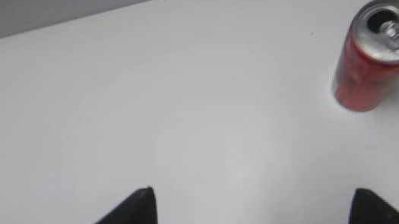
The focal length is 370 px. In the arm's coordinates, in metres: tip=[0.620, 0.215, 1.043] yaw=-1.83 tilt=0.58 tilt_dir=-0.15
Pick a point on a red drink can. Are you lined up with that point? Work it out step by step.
Red drink can: at (377, 53)
Where the gripper would land: (266, 207)
Offset right in the picture ≈ 0.082 m
Offset up in the picture ≈ 0.111 m
Picture right, in the arm's axes = (cos(yaw), sin(yaw)) = (cos(-1.83), sin(-1.83)) = (-0.256, -0.967)
Picture up, in the arm's axes = (-sin(yaw), cos(yaw)) = (0.967, -0.256)
Move = offset right × picture right + offset up × picture up = 0.082 × (-0.256, -0.967) + 0.111 × (0.967, -0.256) = (0.086, -0.108) m
Goal = tip + move = (0.620, 0.215) + (0.086, -0.108) = (0.706, 0.107) m
Distance to move = √(0.086² + (-0.108)²) = 0.138 m
Lined up (within 0.02 m)? 0.138 ≥ 0.02, so no
